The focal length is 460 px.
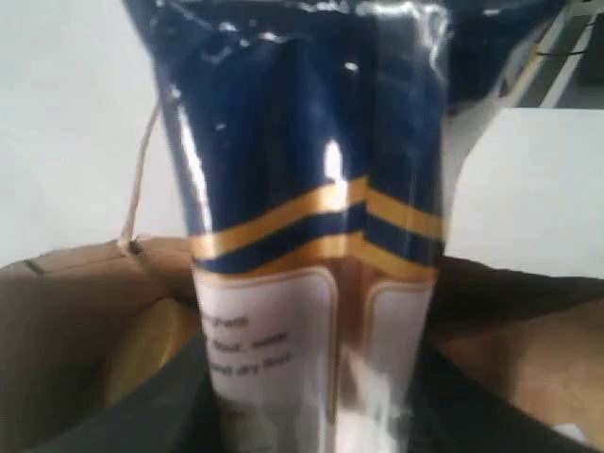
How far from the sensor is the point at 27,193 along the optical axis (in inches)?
16.41

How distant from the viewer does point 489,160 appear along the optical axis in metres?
0.563

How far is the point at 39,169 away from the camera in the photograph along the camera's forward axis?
0.419m

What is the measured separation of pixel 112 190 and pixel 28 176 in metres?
0.074

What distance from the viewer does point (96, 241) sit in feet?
1.520

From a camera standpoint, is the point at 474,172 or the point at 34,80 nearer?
the point at 34,80

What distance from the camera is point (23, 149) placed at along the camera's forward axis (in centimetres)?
40.8

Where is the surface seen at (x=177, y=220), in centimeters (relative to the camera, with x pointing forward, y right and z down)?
(51.8, -13.8, 1.7)

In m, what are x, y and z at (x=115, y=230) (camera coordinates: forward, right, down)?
(0.474, -0.189, 0.026)

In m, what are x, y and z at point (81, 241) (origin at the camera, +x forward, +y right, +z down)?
(0.455, -0.213, 0.035)

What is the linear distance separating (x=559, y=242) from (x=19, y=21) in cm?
51.2

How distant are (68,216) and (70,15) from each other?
18.2cm

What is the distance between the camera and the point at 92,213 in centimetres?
45.7

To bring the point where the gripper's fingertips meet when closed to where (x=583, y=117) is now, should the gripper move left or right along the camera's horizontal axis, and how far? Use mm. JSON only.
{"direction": "right", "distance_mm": 326}

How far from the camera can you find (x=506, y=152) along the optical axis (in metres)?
0.561

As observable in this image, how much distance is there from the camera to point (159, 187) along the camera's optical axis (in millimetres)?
497

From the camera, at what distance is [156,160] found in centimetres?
48.9

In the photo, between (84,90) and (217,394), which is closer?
(217,394)

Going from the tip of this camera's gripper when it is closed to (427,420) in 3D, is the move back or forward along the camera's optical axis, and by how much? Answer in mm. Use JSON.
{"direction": "back", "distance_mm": 56}

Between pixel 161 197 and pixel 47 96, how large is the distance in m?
0.144

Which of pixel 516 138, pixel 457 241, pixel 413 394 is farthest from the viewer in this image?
pixel 516 138

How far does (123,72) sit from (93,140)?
7.2 cm

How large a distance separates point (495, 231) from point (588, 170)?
0.116 meters

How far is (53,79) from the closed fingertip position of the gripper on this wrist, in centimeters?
39.5

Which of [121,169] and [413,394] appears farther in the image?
[121,169]

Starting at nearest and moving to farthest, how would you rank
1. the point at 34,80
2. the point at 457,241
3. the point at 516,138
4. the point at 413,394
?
the point at 413,394
the point at 34,80
the point at 457,241
the point at 516,138

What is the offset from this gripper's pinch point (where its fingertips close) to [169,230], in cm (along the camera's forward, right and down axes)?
(39.4, -14.7, -0.4)
